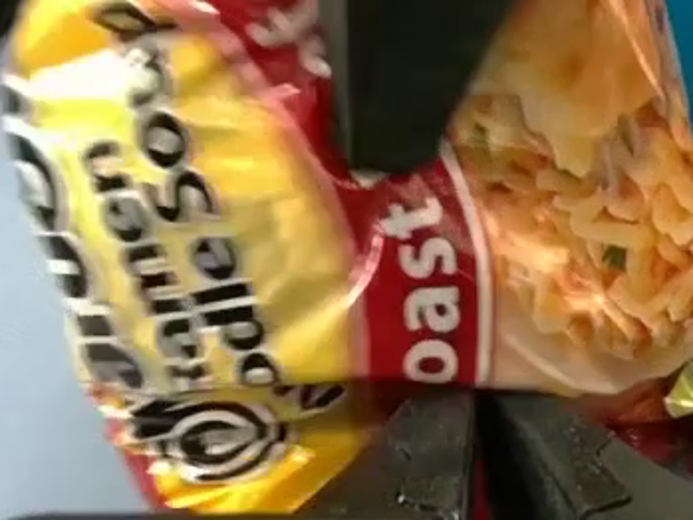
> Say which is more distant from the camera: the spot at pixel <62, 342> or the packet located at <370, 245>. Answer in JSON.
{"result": "spot at pixel <62, 342>"}
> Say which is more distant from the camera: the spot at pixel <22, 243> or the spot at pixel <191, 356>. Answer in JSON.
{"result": "spot at pixel <22, 243>"}
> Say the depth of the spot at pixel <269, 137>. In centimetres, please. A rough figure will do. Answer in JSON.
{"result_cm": 8}
